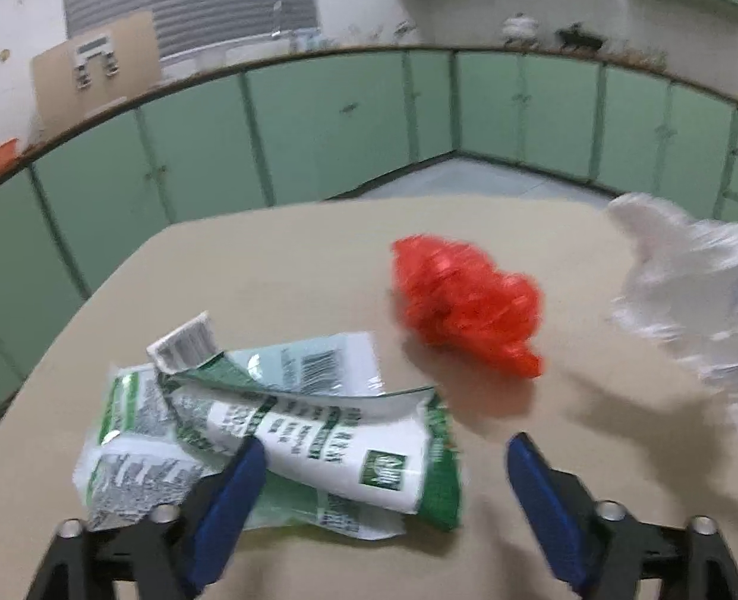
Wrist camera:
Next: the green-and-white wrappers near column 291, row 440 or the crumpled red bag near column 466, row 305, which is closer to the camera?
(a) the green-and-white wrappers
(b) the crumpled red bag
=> (a)
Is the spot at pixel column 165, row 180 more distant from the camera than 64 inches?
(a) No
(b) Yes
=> (a)
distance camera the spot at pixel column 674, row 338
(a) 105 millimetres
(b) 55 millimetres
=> (a)
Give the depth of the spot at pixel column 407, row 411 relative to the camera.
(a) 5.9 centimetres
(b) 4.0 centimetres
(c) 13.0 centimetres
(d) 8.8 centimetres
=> (c)
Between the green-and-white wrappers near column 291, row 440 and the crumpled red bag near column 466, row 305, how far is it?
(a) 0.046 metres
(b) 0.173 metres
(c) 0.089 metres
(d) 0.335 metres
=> (c)
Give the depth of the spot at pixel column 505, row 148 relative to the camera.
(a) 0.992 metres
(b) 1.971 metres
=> (b)
